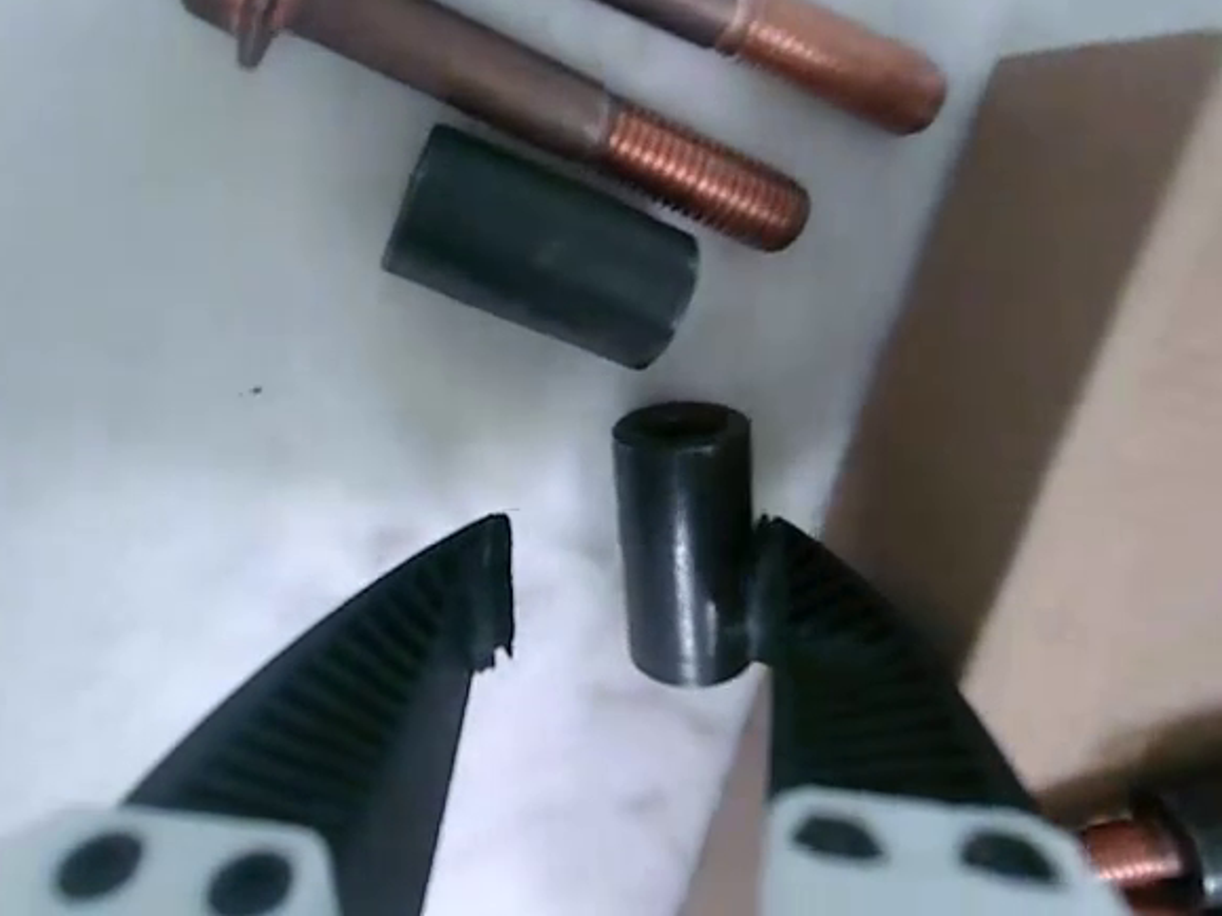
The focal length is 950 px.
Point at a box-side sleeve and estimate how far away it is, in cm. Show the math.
Pixel: (682, 568)
Edge pixels: (679, 401), (693, 685)
Span in the image = √((693 − 679)² + (685 − 401)²) = 284 px
True span ≈ 4.3 cm
Distance from the camera = focal length × true span ÷ span in the image = 950 × 4.3 ÷ 284 = 14.4 cm
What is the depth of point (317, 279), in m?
0.135
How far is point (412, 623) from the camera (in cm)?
10.9
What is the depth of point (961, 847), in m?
0.077
